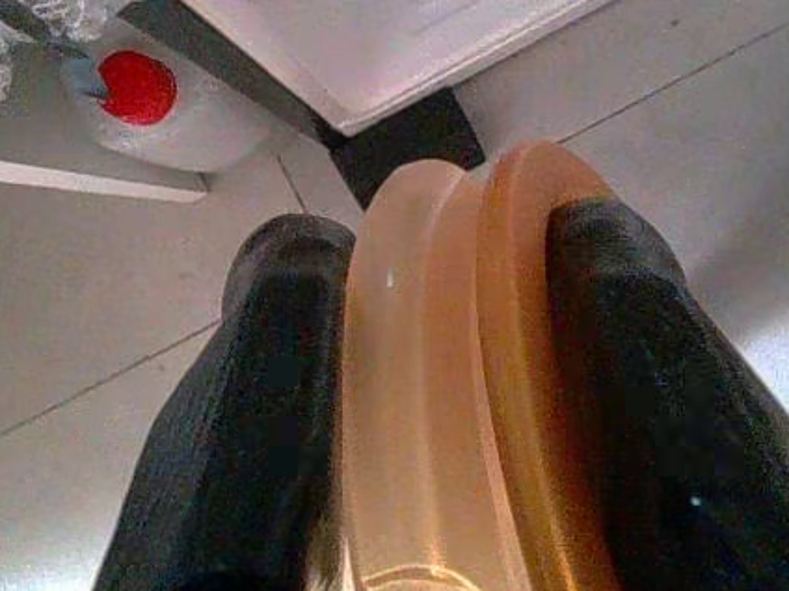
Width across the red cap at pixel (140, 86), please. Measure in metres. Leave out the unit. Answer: 0.038
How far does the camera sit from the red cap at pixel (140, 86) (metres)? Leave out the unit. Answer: 0.430
